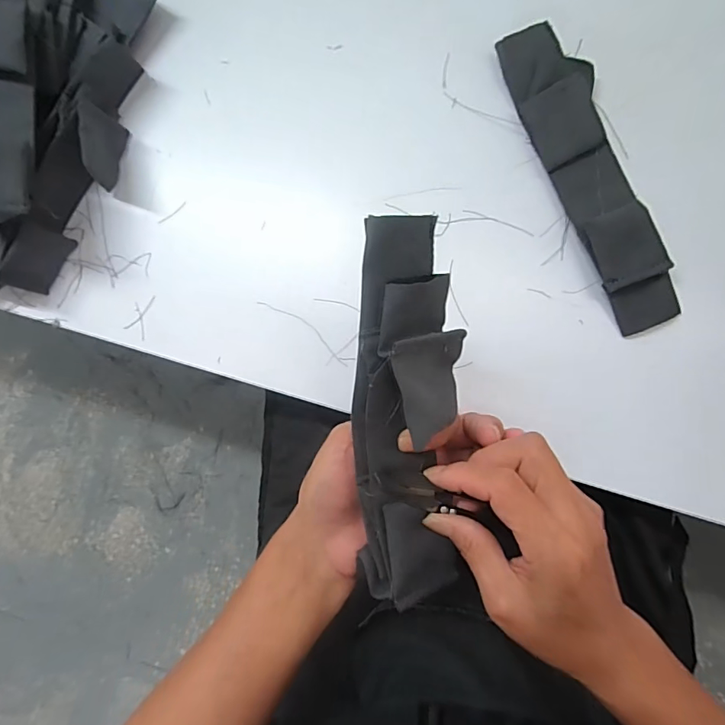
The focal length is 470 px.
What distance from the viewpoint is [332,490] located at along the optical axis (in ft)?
0.820

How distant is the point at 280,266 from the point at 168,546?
1083 mm

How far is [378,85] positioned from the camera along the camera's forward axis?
0.367m

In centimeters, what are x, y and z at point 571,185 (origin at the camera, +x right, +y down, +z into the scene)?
(14.8, -12.6, 33.5)

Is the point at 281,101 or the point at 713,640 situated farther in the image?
the point at 713,640

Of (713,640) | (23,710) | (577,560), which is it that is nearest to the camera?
(577,560)

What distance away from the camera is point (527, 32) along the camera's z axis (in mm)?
342

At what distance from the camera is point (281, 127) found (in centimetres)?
37.4

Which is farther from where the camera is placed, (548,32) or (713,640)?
(713,640)

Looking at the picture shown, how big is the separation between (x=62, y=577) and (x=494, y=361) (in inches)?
54.79

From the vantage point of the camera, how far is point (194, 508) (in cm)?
118.7

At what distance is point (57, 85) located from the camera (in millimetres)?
342

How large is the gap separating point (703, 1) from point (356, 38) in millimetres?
262

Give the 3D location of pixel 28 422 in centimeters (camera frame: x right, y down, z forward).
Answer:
(-90.4, 16.2, 127.5)

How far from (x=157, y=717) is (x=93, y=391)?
113.1 centimetres

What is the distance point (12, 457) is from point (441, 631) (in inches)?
55.04

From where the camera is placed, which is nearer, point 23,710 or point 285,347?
point 285,347

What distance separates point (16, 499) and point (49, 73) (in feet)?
4.290

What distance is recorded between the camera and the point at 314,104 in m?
0.373

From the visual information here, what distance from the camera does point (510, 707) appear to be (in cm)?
27.8

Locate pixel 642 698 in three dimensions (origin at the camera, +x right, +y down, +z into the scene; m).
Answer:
(0.130, 0.156, 0.219)

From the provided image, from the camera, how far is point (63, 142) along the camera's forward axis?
34.1cm

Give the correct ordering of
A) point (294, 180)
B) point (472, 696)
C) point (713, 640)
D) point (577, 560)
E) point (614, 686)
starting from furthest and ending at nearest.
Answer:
1. point (713, 640)
2. point (294, 180)
3. point (472, 696)
4. point (614, 686)
5. point (577, 560)
